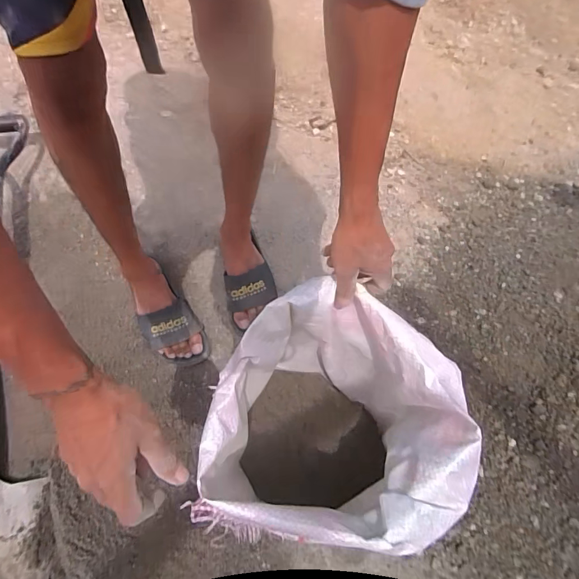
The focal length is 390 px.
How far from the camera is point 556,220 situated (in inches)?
40.12

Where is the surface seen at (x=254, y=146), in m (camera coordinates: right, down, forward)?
(-0.049, -0.200, 0.541)

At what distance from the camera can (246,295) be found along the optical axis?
0.759 metres

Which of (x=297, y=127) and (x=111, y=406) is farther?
(x=297, y=127)

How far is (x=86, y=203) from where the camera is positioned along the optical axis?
557mm

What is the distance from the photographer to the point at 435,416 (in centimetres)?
46.2

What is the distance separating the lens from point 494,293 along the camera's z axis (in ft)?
2.749

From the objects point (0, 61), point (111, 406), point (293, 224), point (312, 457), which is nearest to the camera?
point (111, 406)

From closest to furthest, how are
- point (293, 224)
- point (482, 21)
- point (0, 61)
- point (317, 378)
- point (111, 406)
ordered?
point (111, 406) < point (317, 378) < point (293, 224) < point (0, 61) < point (482, 21)

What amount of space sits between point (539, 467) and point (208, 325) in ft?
2.184

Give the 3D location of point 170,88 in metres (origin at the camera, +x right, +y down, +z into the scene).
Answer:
(-0.321, -0.543, 1.048)

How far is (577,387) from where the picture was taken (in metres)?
0.695

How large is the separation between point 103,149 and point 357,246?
349 millimetres

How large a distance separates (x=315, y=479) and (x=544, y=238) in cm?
77.9

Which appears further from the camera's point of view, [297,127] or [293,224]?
[297,127]

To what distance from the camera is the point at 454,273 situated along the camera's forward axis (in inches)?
35.73

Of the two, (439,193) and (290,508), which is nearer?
(290,508)

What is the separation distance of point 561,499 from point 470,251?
0.528 m

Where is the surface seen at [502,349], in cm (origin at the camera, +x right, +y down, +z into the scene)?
(43.2, 12.1, 78.7)

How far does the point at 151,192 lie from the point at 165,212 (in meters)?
0.056

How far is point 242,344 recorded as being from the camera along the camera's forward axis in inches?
17.90

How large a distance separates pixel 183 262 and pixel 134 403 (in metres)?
0.533

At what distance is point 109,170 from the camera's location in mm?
529
